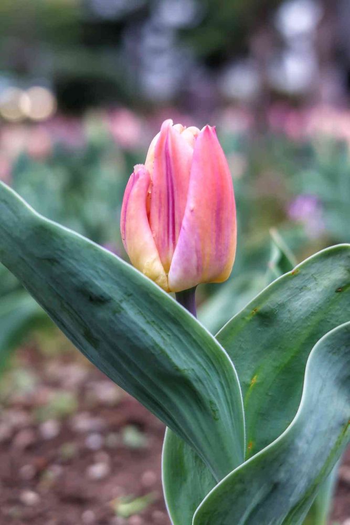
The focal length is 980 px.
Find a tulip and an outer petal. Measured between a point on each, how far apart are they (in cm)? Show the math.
Tulip: pixel (180, 211), depth ≈ 33.7 cm
Outer petal: pixel (205, 219), depth ≈ 33.4 cm
Offset across the image ≈ 0.9 cm
Depth offset = 33.7 − 33.4 = 0.3 cm
Straight-line distance = √(offset across the image² + depth offset²) = √(0.9² + 0.3²) = 0.9 cm
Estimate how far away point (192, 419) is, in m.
0.343
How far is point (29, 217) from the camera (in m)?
0.321
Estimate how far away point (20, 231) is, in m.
0.322
